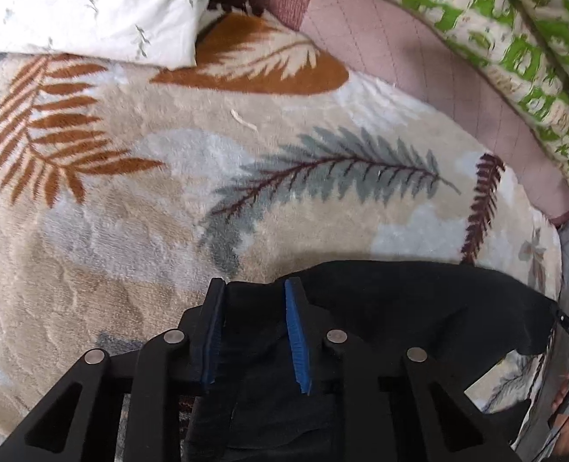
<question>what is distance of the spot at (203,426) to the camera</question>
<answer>0.100 meters</answer>
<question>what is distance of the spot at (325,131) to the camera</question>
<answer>0.201 meters</answer>
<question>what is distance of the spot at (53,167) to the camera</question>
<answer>0.124 meters</answer>
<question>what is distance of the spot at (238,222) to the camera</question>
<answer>0.162 meters</answer>
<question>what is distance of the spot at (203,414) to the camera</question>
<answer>0.102 meters</answer>
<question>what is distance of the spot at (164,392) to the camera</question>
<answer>0.053 meters</answer>
